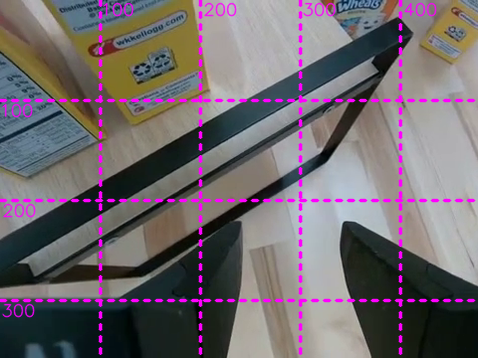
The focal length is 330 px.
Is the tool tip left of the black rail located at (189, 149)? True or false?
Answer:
False.
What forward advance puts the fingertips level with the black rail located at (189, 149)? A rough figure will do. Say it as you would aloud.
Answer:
One inch.
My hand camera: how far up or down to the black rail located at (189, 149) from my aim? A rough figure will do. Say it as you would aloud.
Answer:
Up by one inch.
